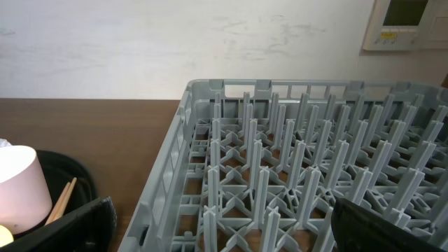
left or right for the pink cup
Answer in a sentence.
The answer is left.
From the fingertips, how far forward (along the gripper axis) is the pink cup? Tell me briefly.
Around 11.6 cm to go.
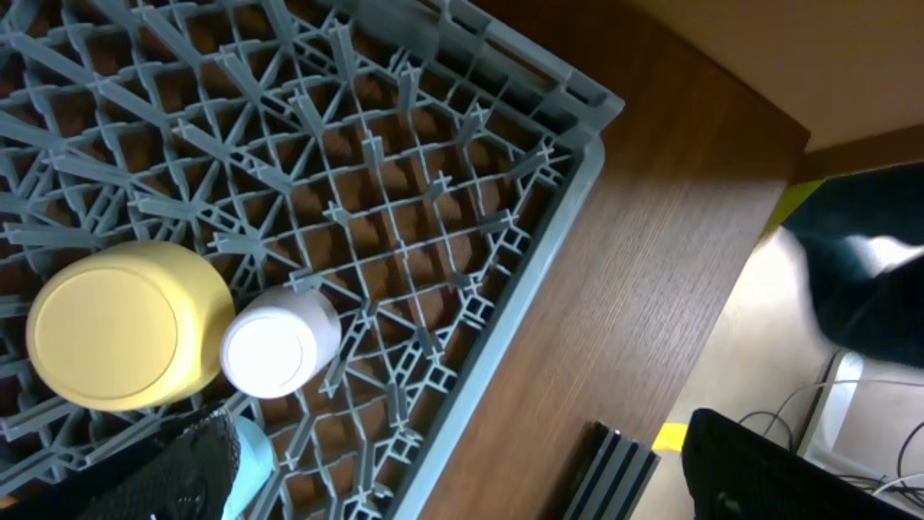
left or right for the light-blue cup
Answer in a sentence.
The answer is left.
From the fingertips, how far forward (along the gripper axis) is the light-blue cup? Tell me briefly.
Around 16.9 cm to go.
